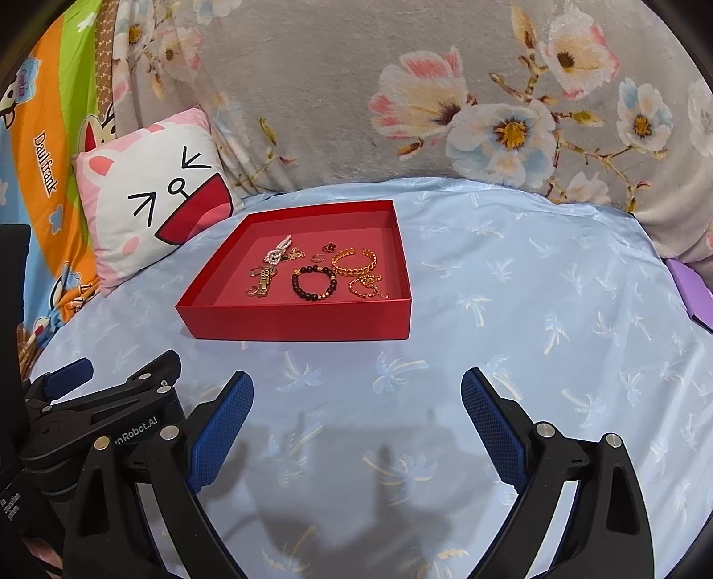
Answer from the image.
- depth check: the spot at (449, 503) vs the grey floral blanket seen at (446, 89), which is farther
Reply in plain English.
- The grey floral blanket seen at (446, 89) is the farther one.
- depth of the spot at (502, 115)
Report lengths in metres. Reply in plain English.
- The camera is 0.356 m from the spot at (502, 115).
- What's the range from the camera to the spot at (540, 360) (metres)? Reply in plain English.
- It's roughly 0.219 m from the lens.
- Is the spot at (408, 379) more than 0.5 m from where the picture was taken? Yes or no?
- No.
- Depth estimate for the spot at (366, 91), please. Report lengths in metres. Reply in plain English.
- I'd estimate 0.386 m.
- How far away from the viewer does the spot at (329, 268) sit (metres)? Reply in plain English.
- About 0.362 m.
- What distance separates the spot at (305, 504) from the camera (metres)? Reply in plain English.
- It's roughly 0.148 m from the lens.
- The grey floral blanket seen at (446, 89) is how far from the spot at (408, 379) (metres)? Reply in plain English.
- About 0.456 m apart.
